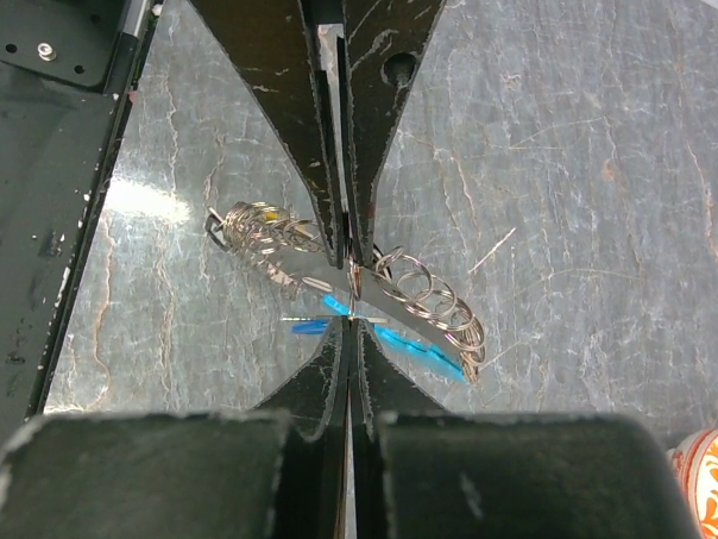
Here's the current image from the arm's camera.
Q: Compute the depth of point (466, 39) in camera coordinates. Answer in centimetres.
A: 43.2
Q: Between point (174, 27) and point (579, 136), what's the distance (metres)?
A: 0.383
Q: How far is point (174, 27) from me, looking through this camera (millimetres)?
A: 344
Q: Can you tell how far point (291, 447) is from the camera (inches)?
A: 1.6
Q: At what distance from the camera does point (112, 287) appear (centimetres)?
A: 31.1
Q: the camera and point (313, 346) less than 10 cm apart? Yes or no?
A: No.
